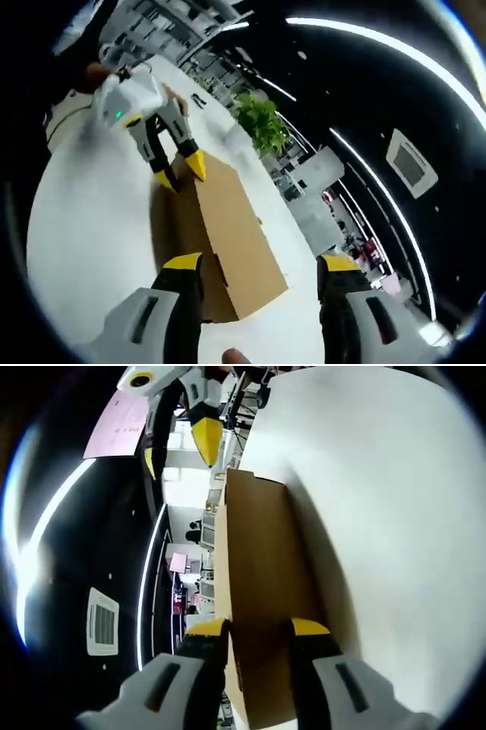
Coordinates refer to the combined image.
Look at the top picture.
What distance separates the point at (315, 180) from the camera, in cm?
Close to 510 centimetres.

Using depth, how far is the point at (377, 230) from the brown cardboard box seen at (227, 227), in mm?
approx 6174 millimetres

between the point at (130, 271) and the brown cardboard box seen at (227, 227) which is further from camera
The brown cardboard box seen at (227, 227) is the farther one.

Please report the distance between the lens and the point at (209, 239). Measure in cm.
Roughly 17 centimetres from the viewpoint.

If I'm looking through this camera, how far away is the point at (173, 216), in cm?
Estimated at 24 centimetres.

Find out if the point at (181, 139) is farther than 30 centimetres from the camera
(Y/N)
N.

